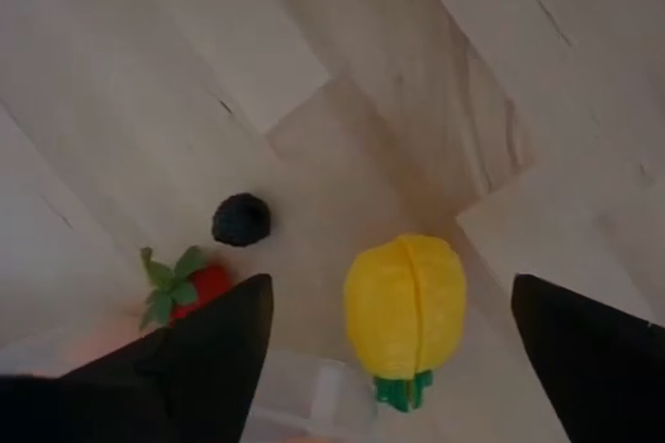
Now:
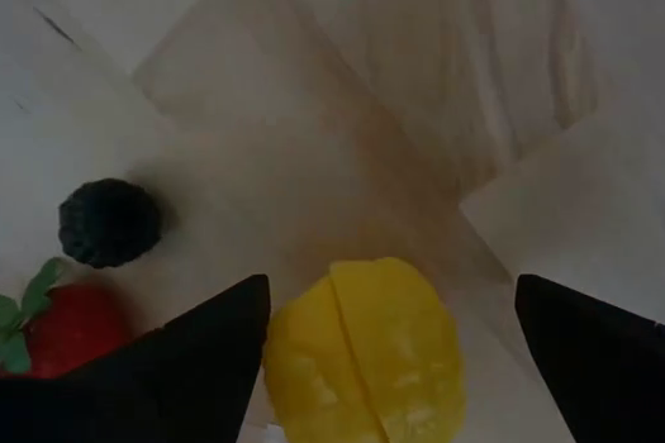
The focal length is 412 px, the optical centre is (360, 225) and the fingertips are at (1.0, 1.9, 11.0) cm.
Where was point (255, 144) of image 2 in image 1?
[332, 177]
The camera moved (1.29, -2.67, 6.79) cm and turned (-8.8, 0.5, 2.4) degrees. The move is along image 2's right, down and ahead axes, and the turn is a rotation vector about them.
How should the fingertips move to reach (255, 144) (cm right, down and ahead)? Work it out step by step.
Match in image 1: (332, 177)
Lens distortion: small
Without the rotation = (332, 177) rotated by (8.8, -0.5, -2.4) degrees = (324, 112)
Parallax in x = 324 - 255 = 69 px
Pixels from centre = 324 - 360 = -36 px
Depth = (focal length * move right - pixels from centre * move ahead) / parallax = (412 * 1.29 - (-36) * 6.79) / 69 = (531.48 - (-244.44)) / 69 = 775.92 / 69 = 11.2 cm
Right of the camera = (x - centre x) * depth / focal length = (255 - 360) * 11.2 / 412 = -2.9 cm
Down from the camera = (y - centre y) * depth / focal length = (144 - 225) * 11.2 / 412 = -2.2 cm
Offset = (right, down, depth) - fingertips = (-2.9, -2.2, 11.2) - (1.0, 1.9, 11.0) = (-3.9, -4.1, 0.2) cm
Between the fingers? no
